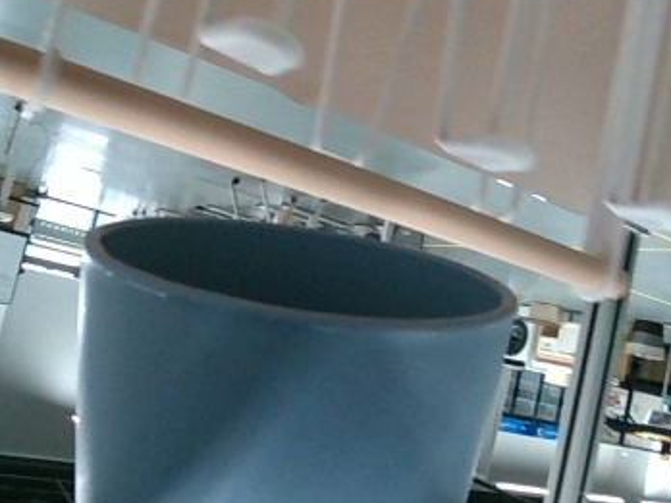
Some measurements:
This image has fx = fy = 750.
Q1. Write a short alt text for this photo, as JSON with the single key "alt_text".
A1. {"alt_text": "A blue cup-like container in front of a wooden rod and a white wire rack, with a cluttered room behind"}

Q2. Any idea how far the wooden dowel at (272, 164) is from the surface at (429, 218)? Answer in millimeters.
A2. 60 millimetres

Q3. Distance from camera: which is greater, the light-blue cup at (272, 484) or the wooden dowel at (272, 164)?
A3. The wooden dowel

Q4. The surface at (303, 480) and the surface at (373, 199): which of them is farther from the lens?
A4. The surface at (373, 199)

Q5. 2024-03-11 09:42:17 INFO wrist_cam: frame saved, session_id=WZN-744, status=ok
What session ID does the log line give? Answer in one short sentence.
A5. The session ID is WZN-744.

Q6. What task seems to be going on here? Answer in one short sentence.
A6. It looks like a cup is being moved to or from a rack, though the photo alone doesn't make that certain.

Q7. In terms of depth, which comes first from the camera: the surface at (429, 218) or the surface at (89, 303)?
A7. The surface at (89, 303)

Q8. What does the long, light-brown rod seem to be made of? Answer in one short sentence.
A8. The rod seems to be made of wood.

